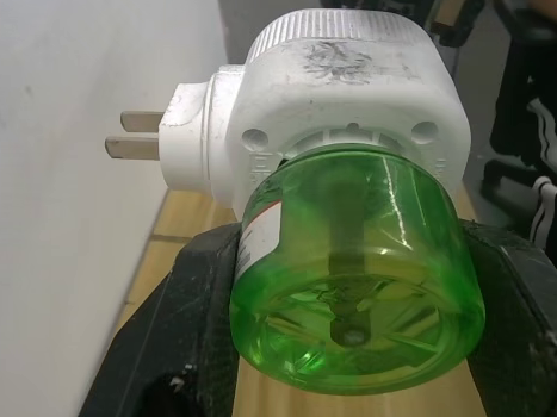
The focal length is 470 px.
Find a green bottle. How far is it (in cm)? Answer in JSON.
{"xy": [356, 300], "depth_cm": 7.2}
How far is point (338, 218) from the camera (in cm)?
7.2
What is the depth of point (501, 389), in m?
0.07
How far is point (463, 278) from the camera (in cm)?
7.0
